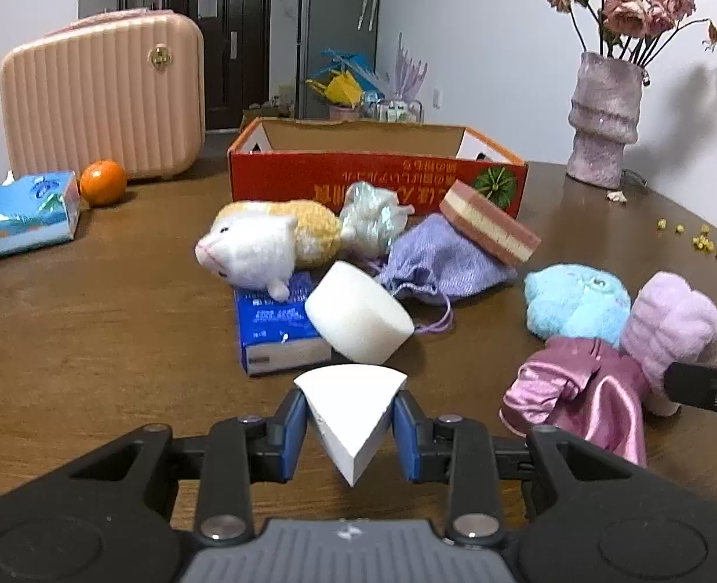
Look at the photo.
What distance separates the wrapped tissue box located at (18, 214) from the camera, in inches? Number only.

13.5

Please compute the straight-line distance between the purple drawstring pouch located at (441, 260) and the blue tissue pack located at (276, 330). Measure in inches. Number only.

5.5

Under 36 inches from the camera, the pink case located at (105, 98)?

Yes

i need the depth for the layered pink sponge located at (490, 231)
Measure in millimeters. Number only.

325

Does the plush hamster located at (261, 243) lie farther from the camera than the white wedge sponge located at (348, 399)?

Yes

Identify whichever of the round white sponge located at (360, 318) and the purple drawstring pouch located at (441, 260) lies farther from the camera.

purple drawstring pouch

